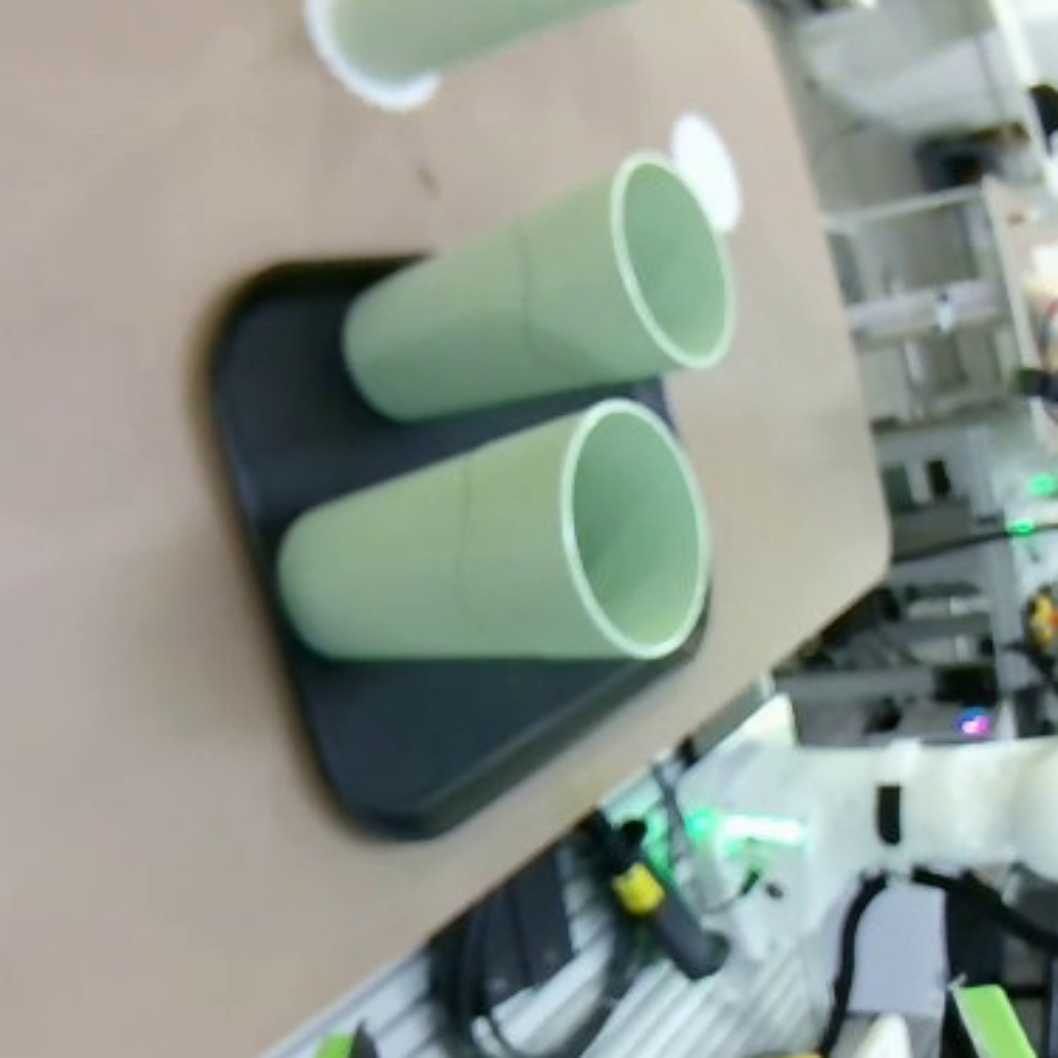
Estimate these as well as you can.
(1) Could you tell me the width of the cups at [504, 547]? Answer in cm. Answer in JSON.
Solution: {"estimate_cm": 7.6}
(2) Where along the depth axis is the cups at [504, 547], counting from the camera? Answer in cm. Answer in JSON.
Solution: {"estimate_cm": 32.2}
